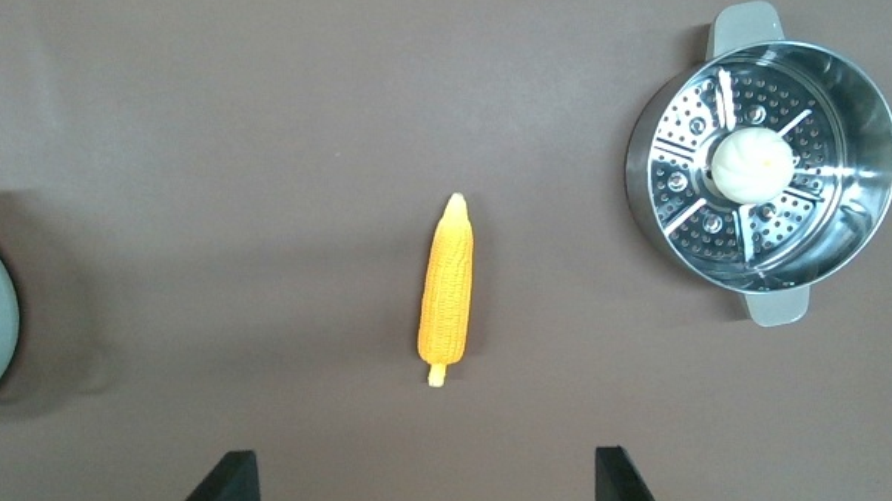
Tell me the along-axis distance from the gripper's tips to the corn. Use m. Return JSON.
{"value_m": 0.424}

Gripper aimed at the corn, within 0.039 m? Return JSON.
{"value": false}

